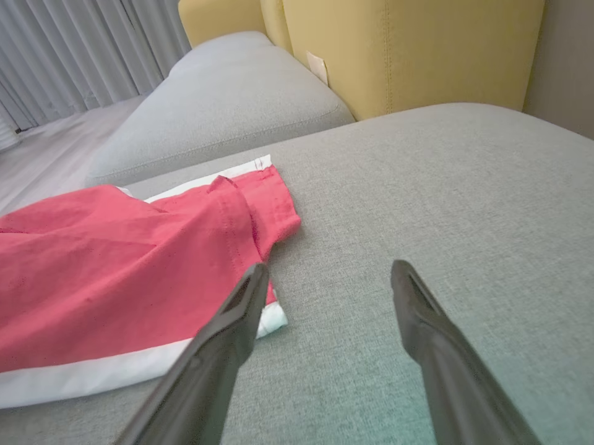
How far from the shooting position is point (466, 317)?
0.150 m

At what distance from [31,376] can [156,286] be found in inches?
3.03

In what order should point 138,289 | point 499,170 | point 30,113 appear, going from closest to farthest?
1. point 138,289
2. point 499,170
3. point 30,113

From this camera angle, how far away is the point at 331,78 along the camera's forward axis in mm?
811

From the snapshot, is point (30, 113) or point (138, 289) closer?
point (138, 289)

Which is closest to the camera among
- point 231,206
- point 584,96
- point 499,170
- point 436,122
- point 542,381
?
point 542,381

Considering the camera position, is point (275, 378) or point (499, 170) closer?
point (275, 378)

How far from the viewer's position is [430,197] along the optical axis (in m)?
0.233

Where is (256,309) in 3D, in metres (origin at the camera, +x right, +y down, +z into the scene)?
(-0.012, 0.026, 0.089)

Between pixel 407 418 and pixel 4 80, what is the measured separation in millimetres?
4461

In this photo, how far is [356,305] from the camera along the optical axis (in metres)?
0.170

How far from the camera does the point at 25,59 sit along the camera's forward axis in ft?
10.269

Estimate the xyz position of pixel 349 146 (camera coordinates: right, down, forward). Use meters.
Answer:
(0.059, -0.084, 0.345)

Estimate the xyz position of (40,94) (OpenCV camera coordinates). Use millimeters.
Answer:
(-2577, -1283, 3309)

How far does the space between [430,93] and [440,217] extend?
40.5 centimetres

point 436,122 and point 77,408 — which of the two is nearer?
point 77,408

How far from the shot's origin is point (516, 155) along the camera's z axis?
26.2cm

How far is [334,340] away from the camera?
157mm

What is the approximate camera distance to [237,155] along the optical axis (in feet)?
1.354

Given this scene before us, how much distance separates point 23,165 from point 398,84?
8.630 feet

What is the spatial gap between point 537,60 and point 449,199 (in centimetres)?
52.2

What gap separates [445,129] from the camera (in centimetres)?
33.7

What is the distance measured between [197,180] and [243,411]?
0.793 feet
